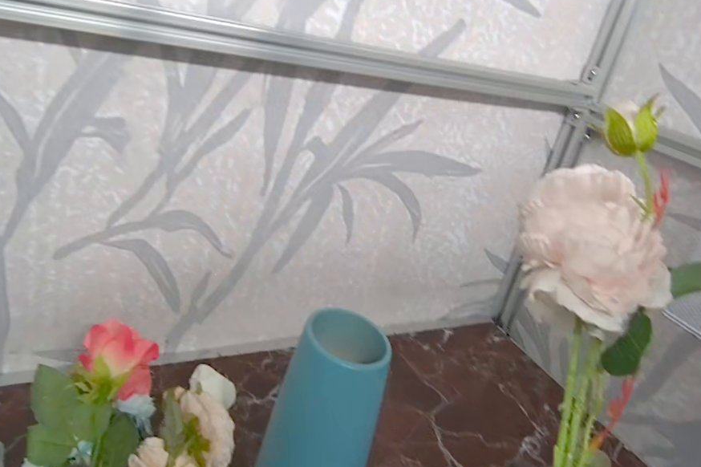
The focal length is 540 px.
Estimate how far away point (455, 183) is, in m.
0.835
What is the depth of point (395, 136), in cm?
74.9
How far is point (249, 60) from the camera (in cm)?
61.4
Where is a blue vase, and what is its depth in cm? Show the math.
Pixel: (314, 454)
Edge pixels: (266, 431), (367, 460)
Size in pixels = sqrt((367 - 266)^2 + (460 - 431)^2) = 105 px
Actual size ≈ 8.6 cm
Depth = focal length * actual size / size in pixels = 540 * 8.6 / 105 = 44.2 cm
